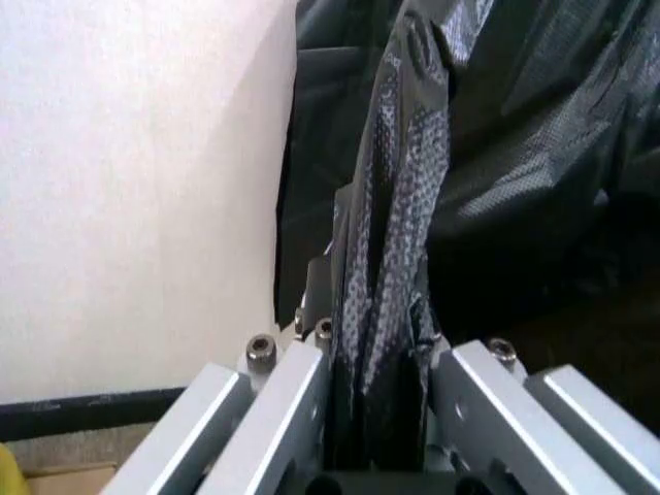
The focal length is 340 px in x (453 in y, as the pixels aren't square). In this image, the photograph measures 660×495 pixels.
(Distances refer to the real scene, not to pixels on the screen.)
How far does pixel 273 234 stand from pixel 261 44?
0.166 metres

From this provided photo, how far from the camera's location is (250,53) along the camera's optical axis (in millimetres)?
317

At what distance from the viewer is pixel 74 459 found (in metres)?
0.463

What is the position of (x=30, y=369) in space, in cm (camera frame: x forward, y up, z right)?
(41.9, -11.5, -37.7)

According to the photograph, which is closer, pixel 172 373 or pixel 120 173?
pixel 120 173

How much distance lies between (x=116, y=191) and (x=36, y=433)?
1.076 ft

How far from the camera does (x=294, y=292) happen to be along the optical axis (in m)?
0.386

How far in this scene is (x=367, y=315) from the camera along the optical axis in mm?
88

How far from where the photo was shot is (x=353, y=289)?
0.089 metres

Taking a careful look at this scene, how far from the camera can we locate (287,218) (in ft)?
1.105

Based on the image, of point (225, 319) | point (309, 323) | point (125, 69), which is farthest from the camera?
point (225, 319)

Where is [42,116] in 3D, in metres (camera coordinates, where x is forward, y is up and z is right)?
(0.299, 0.090, -0.258)

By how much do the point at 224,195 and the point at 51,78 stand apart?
0.545ft

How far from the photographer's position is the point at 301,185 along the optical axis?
0.324m

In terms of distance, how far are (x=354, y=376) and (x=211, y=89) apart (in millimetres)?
300

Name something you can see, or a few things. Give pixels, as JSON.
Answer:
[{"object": "garbage bag", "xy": [516, 154]}]

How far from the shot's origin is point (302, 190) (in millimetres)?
328

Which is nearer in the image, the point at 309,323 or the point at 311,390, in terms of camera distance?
the point at 311,390
